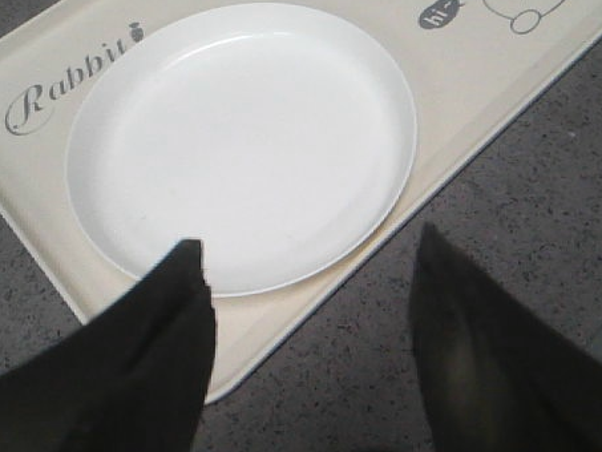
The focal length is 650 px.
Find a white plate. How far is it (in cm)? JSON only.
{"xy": [253, 132], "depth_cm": 36.1}
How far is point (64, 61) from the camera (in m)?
0.41
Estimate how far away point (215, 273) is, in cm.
31.4
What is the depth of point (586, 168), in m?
0.33
